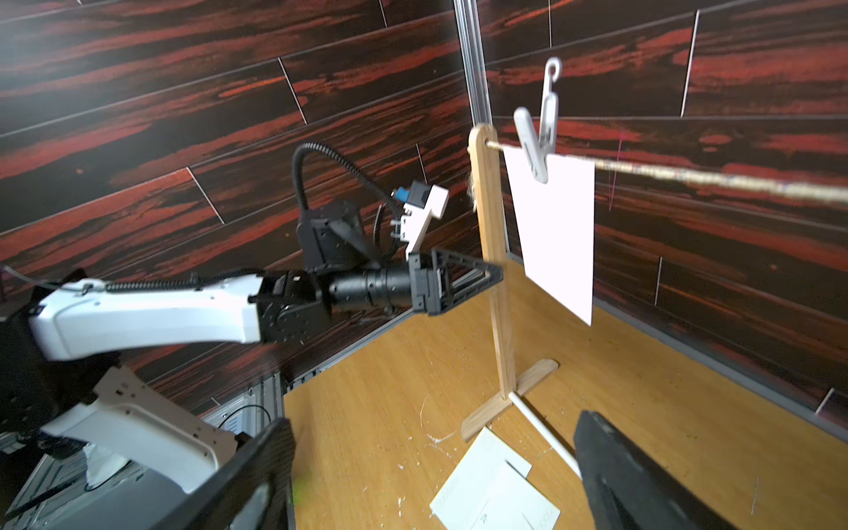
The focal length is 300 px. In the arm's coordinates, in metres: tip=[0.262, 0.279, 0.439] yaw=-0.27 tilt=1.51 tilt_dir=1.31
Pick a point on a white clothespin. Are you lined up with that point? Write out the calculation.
White clothespin: at (540, 146)
Where the gripper would land if lowered vertically: below the image
Error right in the image ≈ 0.097 m
Error up in the image ≈ 0.199 m
Image right, in the arm's axes = (cos(yaw), sin(yaw)) = (cos(-0.27), sin(-0.27)) = (0.964, -0.267)
Image up, in the arm's axes = (-sin(yaw), cos(yaw)) = (0.267, 0.964)
Move = error right × image right + error up × image up = 0.097 × (0.964, -0.267) + 0.199 × (0.267, 0.964) = (0.147, 0.166) m
New position = tip + move = (0.262, 0.279) + (0.147, 0.166) = (0.409, 0.445) m
Distance to move = √(0.147² + 0.166²) = 0.222 m
Lined up (within 0.02 m)? 0.222 ≥ 0.02, so no
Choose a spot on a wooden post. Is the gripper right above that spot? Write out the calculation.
Wooden post: at (484, 155)
Where the gripper would land if lowered vertically: below the image
Error right in the image ≈ 0.062 m
Error up in the image ≈ 0.279 m
Image right, in the arm's axes = (cos(yaw), sin(yaw)) = (cos(-0.27), sin(-0.27)) = (0.964, -0.267)
Image up, in the arm's axes = (-sin(yaw), cos(yaw)) = (0.267, 0.964)
Move = error right × image right + error up × image up = 0.062 × (0.964, -0.267) + 0.279 × (0.267, 0.964) = (0.134, 0.252) m
New position = tip + move = (0.262, 0.279) + (0.134, 0.252) = (0.396, 0.531) m
Distance to move = √(0.134² + 0.252²) = 0.285 m
Lined up (within 0.02 m)? 0.285 ≥ 0.02, so no
